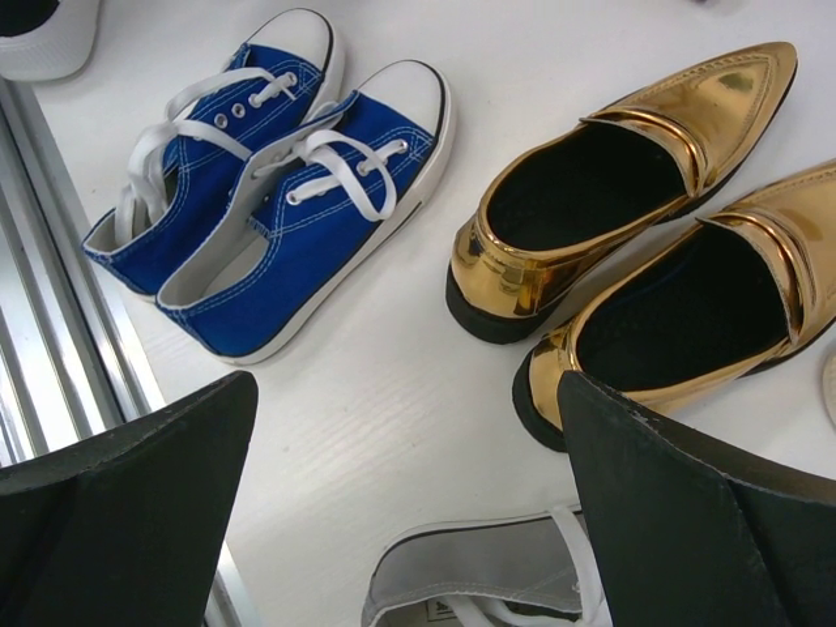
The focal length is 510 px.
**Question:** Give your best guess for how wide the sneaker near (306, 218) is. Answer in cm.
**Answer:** approximately 9.0cm

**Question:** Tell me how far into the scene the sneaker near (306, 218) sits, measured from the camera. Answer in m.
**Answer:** approximately 0.316m

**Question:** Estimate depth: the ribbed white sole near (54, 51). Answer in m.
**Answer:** approximately 0.406m

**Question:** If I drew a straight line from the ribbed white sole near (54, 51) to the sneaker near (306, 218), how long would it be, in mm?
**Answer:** approximately 284mm

